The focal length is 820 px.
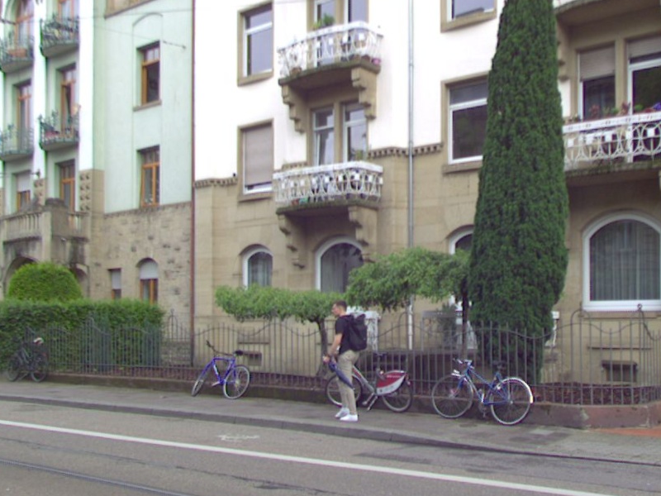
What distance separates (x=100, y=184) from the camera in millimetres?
29675

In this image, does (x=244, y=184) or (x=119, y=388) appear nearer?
(x=119, y=388)

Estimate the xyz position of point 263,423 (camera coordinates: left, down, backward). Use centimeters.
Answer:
(105, 267, -1276)

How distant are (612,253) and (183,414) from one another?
32.5 ft

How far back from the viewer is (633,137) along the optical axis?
16.1 metres

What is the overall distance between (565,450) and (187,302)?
1797 cm

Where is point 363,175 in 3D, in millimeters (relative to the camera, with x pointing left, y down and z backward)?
(-831, -1752, -20892)

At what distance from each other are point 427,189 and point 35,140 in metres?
17.7

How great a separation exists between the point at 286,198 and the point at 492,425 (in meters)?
11.5

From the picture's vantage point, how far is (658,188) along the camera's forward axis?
1668 cm

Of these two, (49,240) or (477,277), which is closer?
(477,277)

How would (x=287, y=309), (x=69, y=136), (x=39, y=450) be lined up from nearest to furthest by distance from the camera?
(x=39, y=450)
(x=287, y=309)
(x=69, y=136)

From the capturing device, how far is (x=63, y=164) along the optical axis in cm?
3089

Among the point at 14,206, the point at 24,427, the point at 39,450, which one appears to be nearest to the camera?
the point at 39,450

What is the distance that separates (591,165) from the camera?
16839 mm

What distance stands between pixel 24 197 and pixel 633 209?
2413 cm

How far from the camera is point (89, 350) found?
23.0 metres

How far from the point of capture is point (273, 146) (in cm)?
2447

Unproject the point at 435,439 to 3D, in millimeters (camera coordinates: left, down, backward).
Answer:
(-1436, 2524, -11017)

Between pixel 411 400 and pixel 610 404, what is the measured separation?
308cm

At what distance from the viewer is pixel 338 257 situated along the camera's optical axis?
76.8 ft

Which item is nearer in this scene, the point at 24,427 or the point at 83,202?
the point at 24,427

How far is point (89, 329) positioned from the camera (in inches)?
906
